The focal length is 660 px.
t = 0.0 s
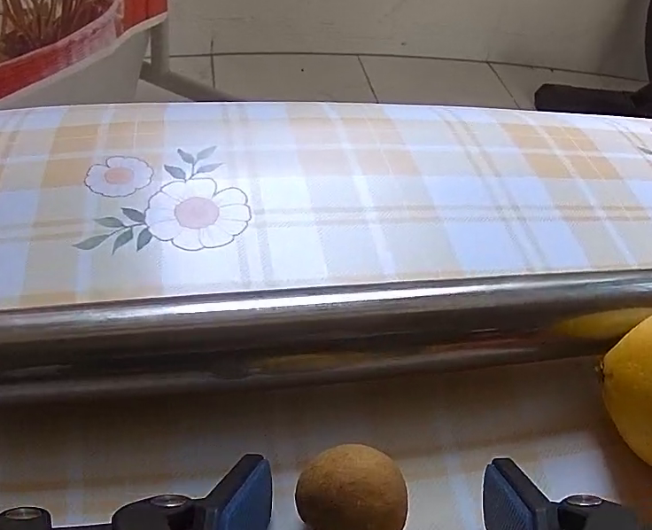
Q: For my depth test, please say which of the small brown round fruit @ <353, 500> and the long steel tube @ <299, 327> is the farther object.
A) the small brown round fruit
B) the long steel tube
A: B) the long steel tube
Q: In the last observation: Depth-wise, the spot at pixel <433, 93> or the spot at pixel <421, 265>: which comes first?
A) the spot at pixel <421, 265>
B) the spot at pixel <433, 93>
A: A) the spot at pixel <421, 265>
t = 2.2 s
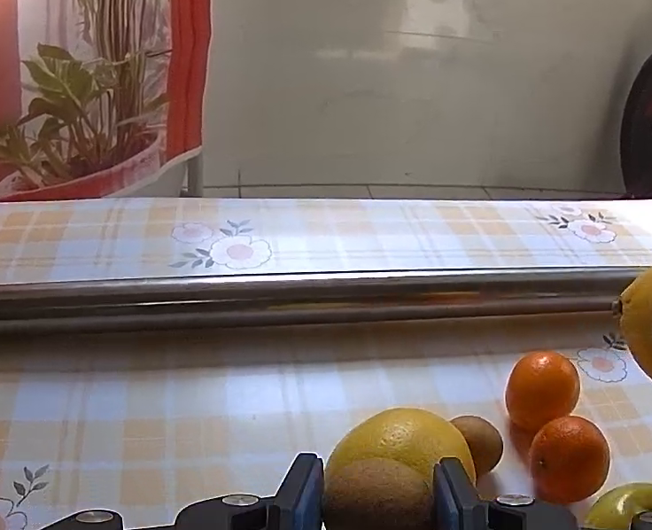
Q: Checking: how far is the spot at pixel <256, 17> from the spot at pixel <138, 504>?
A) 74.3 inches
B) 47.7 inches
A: B) 47.7 inches
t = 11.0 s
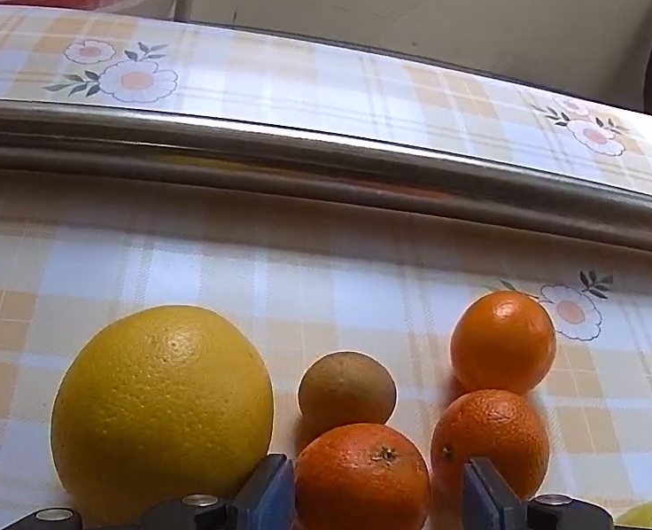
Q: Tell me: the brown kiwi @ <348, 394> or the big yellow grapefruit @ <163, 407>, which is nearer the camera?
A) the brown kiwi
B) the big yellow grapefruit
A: B) the big yellow grapefruit
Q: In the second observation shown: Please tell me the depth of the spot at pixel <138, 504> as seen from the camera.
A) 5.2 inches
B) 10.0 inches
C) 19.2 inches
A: B) 10.0 inches
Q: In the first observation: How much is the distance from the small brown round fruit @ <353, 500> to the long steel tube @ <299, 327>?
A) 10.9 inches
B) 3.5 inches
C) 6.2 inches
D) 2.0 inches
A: D) 2.0 inches
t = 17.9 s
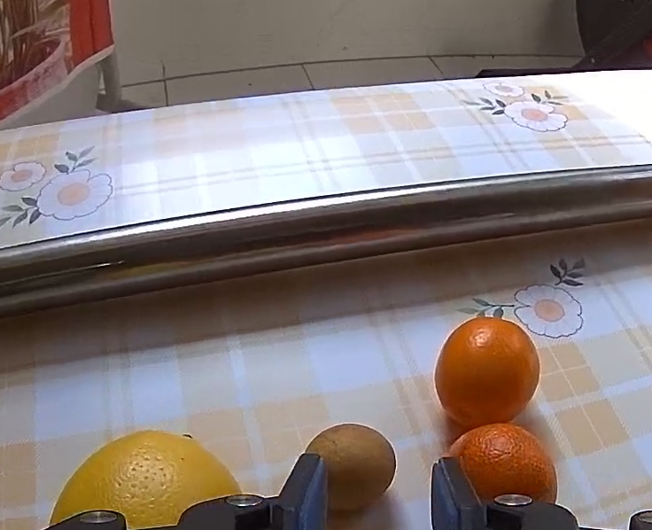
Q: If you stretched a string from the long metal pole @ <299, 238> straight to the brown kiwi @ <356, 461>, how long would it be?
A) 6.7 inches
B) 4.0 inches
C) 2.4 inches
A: B) 4.0 inches
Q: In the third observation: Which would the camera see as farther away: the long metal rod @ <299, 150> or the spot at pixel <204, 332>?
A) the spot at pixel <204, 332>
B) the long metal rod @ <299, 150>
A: B) the long metal rod @ <299, 150>
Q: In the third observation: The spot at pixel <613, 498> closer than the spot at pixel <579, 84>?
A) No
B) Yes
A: B) Yes
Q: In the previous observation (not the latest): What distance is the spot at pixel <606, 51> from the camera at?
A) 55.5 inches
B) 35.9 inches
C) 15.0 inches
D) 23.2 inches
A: A) 55.5 inches
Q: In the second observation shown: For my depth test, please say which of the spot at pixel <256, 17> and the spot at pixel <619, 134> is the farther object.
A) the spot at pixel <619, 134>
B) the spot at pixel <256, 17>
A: A) the spot at pixel <619, 134>
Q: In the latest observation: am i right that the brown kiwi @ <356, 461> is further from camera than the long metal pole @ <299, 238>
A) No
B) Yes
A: A) No
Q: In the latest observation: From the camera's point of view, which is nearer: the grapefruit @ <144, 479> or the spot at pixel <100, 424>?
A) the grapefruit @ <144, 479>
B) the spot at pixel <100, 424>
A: A) the grapefruit @ <144, 479>
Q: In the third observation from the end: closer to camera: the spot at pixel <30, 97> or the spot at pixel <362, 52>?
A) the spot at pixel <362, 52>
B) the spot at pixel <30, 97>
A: B) the spot at pixel <30, 97>
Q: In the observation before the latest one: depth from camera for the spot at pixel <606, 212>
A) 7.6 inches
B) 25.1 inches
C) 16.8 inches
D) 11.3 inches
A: D) 11.3 inches
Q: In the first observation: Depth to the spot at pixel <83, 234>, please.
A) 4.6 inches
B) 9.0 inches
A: B) 9.0 inches
